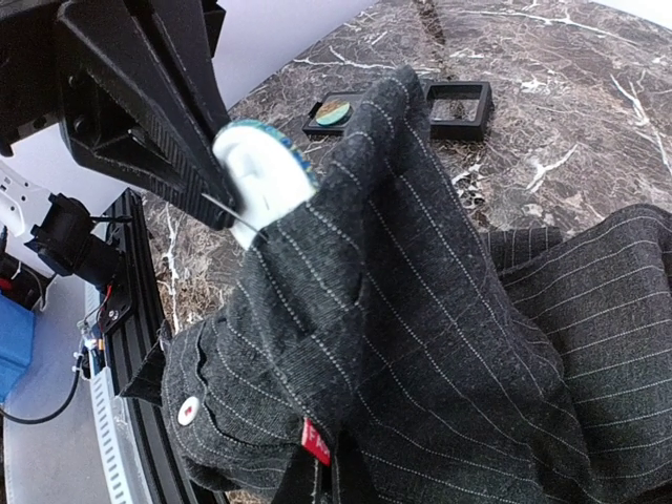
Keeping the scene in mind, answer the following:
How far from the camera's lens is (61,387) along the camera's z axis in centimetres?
40.7

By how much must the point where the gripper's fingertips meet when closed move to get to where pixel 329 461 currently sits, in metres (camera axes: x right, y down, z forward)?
(0.000, -0.004, -0.021)

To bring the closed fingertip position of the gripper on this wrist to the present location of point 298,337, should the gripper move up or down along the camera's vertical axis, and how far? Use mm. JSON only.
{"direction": "up", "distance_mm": 32}

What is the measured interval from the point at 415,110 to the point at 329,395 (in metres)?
0.076

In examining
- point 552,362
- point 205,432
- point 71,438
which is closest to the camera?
point 205,432

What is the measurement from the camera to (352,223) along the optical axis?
0.259ft

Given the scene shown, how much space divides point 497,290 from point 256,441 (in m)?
0.090

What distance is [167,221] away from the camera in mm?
468

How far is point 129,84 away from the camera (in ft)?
0.251

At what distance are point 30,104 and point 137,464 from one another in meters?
0.341

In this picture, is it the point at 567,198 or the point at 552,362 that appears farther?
the point at 567,198

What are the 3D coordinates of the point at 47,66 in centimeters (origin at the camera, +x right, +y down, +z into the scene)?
(-8.9, -5.9, 8.0)

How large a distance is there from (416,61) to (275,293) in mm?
427

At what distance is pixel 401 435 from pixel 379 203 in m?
0.074

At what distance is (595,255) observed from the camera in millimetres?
135

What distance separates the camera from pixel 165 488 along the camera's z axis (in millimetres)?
258

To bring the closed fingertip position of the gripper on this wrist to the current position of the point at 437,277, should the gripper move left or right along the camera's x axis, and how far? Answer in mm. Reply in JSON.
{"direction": "right", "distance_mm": 32}

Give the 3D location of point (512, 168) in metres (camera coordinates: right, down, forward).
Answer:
(0.157, -0.071, 0.269)

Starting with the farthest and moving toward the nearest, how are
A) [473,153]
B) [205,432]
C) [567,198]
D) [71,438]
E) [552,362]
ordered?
[71,438], [473,153], [567,198], [552,362], [205,432]

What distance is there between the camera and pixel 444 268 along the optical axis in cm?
10.0

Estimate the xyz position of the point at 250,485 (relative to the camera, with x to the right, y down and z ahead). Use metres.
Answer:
(-0.027, 0.082, 0.106)

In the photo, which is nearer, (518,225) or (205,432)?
(205,432)

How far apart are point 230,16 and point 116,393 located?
22.52 inches

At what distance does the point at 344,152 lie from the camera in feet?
0.266

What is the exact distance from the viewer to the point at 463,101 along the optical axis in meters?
0.320

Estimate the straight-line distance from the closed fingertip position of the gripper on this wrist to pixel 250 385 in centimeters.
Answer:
2.6
